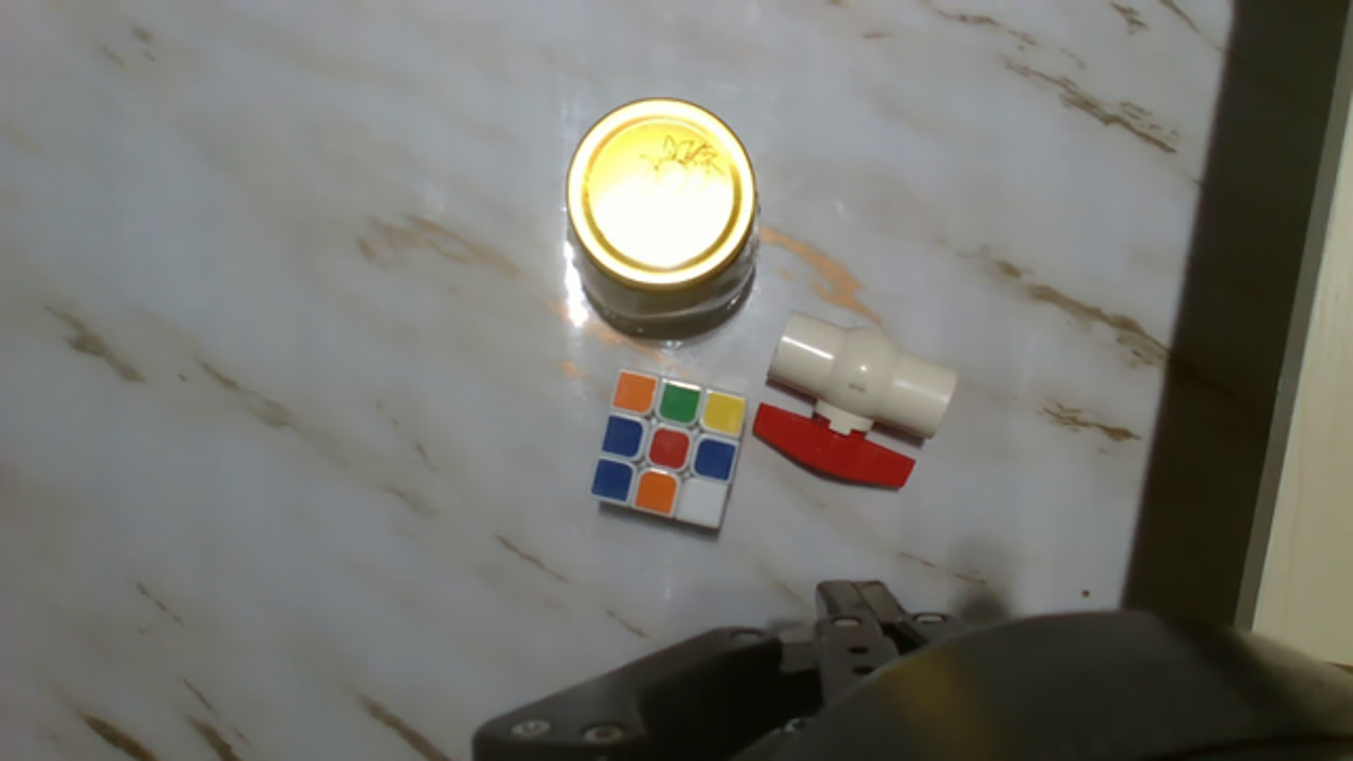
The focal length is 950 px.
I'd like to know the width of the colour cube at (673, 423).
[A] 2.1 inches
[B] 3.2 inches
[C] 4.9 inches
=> A
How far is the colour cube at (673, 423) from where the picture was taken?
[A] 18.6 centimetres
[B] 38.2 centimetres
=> B
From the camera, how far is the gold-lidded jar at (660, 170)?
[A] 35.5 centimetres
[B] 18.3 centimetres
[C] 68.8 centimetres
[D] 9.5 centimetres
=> A
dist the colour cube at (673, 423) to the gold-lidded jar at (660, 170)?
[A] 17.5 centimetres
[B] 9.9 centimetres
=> B
